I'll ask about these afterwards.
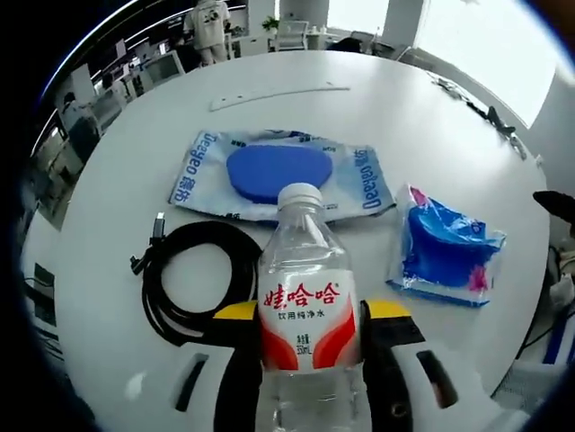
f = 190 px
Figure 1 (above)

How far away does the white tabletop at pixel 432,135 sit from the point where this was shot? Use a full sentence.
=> Looking through the camera, the white tabletop at pixel 432,135 is about 26.7 cm away.
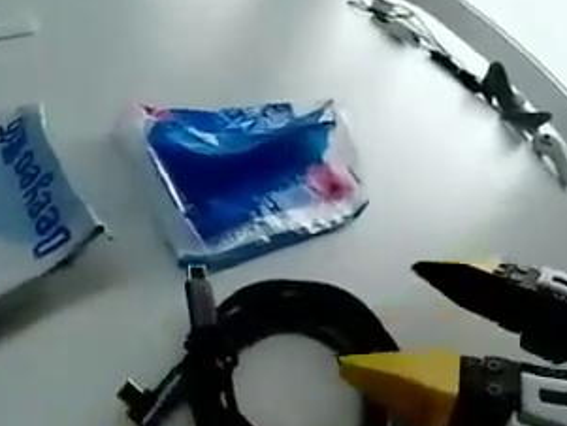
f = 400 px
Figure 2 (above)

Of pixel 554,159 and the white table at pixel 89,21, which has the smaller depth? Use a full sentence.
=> Of pixel 554,159 and the white table at pixel 89,21, the shallower in depth is the white table at pixel 89,21.
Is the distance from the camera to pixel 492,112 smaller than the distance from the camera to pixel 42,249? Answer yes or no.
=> No
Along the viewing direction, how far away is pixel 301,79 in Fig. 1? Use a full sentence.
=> From the lens, pixel 301,79 in Fig. 1 is about 35.4 cm away.
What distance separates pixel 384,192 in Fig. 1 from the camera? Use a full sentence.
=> Pixel 384,192 in Fig. 1 lies at roughly 15.4 cm from the camera.
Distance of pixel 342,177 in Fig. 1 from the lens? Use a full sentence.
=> Pixel 342,177 in Fig. 1 lies at roughly 18.5 cm from the camera.
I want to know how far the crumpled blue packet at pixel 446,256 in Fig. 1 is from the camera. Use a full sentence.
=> The crumpled blue packet at pixel 446,256 in Fig. 1 has a depth from the camera of 13.4 cm.
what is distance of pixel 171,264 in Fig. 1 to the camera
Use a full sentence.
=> From where the picture was taken, pixel 171,264 in Fig. 1 is about 13.5 cm away.
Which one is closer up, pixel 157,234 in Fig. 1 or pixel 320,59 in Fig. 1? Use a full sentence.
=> Looking at pixel 157,234 in Fig. 1 and pixel 320,59 in Fig. 1, what sits nearer the lens is pixel 157,234 in Fig. 1.
